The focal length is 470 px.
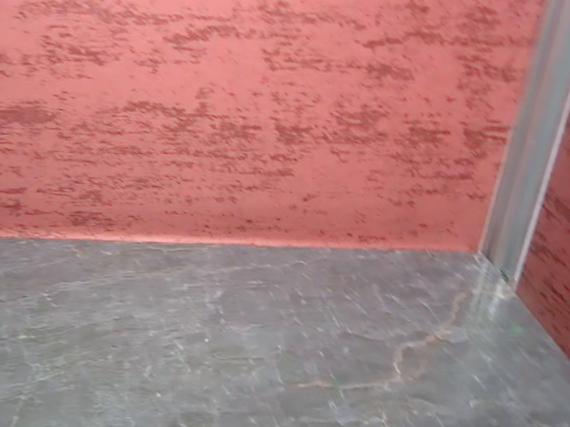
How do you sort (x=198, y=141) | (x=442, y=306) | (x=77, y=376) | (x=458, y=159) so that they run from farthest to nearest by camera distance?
(x=458, y=159) → (x=198, y=141) → (x=442, y=306) → (x=77, y=376)

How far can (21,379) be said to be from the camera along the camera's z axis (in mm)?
330

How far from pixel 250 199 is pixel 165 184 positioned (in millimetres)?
94

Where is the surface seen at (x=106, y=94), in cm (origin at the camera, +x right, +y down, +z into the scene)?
(-18.0, -11.2, 45.7)

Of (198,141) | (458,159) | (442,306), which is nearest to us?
(442,306)

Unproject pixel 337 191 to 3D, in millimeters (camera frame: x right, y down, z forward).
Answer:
(55, -24, 529)

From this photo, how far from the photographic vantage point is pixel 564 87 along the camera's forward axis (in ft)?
1.56

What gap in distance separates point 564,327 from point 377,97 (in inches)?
10.86

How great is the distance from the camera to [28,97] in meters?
0.45

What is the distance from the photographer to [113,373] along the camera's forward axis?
34.5 centimetres

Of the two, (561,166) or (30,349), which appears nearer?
(30,349)

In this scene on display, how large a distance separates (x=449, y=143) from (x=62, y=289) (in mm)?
413

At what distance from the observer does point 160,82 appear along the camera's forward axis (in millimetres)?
458

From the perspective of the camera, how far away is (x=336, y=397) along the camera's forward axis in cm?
34.8

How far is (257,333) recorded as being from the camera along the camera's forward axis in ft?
1.31

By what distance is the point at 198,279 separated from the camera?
45.6 centimetres

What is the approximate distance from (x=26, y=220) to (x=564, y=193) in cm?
56.5

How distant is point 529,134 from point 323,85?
21.6 cm

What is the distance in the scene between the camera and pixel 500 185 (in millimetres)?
542

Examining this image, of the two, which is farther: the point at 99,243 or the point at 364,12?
the point at 99,243

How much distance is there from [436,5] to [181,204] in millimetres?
317

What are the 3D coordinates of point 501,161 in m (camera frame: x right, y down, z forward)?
(0.231, -0.054, 0.535)

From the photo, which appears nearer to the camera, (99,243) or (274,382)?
(274,382)
